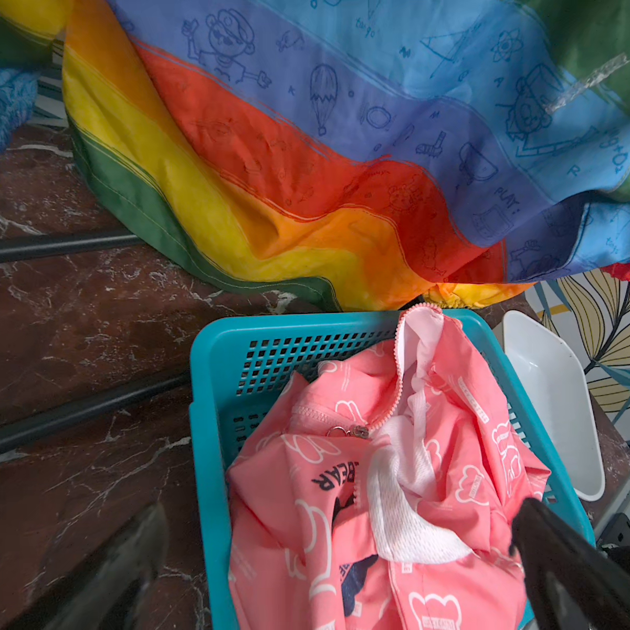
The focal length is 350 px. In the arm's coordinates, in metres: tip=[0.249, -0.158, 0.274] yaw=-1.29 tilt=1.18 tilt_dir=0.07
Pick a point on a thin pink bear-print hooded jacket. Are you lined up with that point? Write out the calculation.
Thin pink bear-print hooded jacket: pixel (386, 471)
Spot straight below the gripper: (217, 563)
Error right in the picture ≈ 0.074 m
Error up in the picture ≈ 0.040 m
Picture right, in the arm's axes = (cos(yaw), sin(yaw)) = (cos(-1.29), sin(-1.29)) = (0.277, -0.961)
Picture up, in the arm's axes = (-sin(yaw), cos(yaw)) = (0.961, 0.277)
Move = error right · picture right + error up · picture up = 0.074 · (0.277, -0.961) + 0.040 · (0.961, 0.277) = (0.059, -0.060) m
Target = tip + move = (0.249, -0.158) + (0.059, -0.060) = (0.308, -0.218) m
Length of the move = √(0.059² + (-0.060)²) = 0.084 m
Lined up (within 0.02 m)? 0.084 ≥ 0.02, so no
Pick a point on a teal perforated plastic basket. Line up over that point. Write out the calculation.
Teal perforated plastic basket: pixel (249, 353)
Spot straight below the gripper: (217, 563)
Error right in the picture ≈ 0.000 m
Error up in the picture ≈ 0.142 m
Picture right, in the arm's axes = (cos(yaw), sin(yaw)) = (cos(-1.29), sin(-1.29)) = (0.277, -0.961)
Picture up, in the arm's axes = (-sin(yaw), cos(yaw)) = (0.961, 0.277)
Move = error right · picture right + error up · picture up = 0.000 · (0.277, -0.961) + 0.142 · (0.961, 0.277) = (0.136, 0.039) m
Target = tip + move = (0.249, -0.158) + (0.136, 0.039) = (0.385, -0.119) m
Length of the move = √(0.136² + 0.039²) = 0.141 m
Already lined up (within 0.02 m)? 0.141 ≥ 0.02, so no
